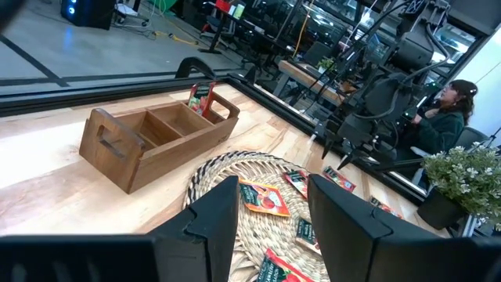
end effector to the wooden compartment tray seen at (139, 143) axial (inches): 5.6
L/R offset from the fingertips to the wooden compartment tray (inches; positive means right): -4.9
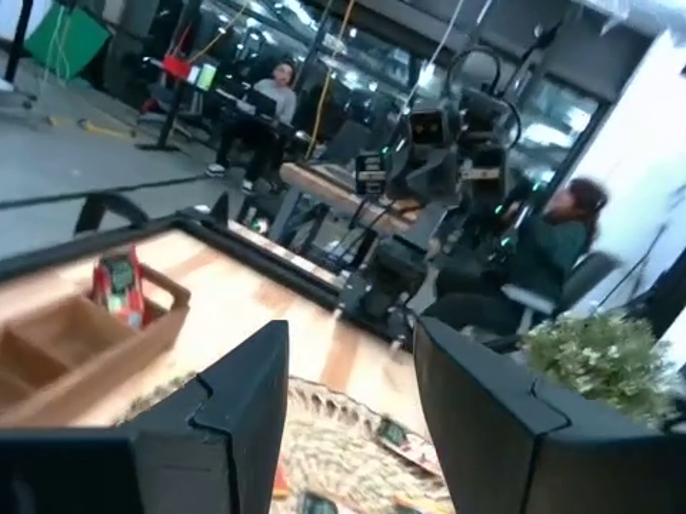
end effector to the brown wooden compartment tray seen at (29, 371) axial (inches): 7.6
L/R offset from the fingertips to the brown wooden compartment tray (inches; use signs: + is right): -8.6
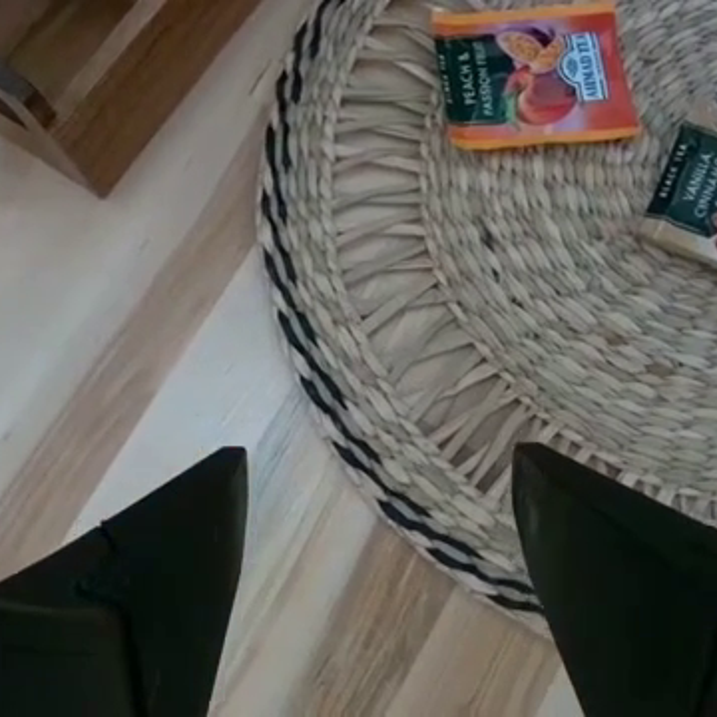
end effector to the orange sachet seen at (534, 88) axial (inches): 7.2
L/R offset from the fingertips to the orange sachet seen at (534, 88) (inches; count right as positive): +2.9
